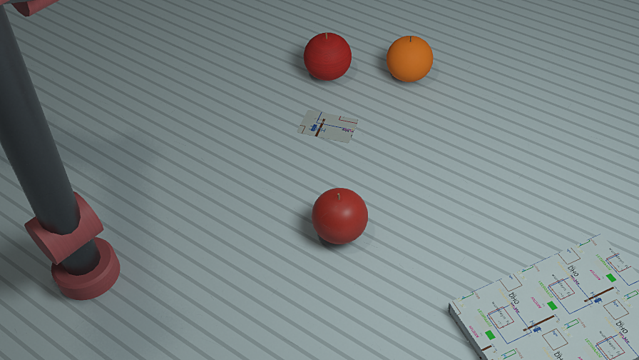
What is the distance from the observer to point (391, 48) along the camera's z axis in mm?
1121

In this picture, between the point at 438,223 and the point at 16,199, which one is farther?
the point at 16,199

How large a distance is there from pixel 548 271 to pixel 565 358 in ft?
0.393

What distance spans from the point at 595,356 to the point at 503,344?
10.3cm

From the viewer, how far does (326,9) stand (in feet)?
4.264

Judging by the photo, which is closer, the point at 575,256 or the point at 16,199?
the point at 575,256

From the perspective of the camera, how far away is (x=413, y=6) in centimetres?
129.3

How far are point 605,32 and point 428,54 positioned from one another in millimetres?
343

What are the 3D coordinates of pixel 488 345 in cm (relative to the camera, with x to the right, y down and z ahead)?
(19.6, 19.2, 80.7)

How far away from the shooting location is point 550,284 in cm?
85.6

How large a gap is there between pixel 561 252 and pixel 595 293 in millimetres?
67

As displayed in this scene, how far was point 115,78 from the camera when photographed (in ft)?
3.930

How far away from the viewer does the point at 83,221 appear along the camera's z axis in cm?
83.1

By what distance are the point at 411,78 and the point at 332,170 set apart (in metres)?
0.218

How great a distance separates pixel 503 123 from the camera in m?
1.075

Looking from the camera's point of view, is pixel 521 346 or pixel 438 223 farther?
pixel 438 223

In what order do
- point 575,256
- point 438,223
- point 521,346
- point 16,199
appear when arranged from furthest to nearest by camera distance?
1. point 16,199
2. point 438,223
3. point 575,256
4. point 521,346

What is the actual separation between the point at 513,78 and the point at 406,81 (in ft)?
0.583

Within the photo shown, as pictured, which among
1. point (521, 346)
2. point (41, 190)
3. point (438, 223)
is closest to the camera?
point (41, 190)

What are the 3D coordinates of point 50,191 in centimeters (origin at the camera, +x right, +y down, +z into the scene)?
(-29.0, 1.3, 74.6)

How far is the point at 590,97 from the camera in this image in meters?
1.104

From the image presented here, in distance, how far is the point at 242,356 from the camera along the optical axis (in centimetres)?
83.6

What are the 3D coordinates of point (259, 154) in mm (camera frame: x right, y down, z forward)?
(-92, -39, 1059)
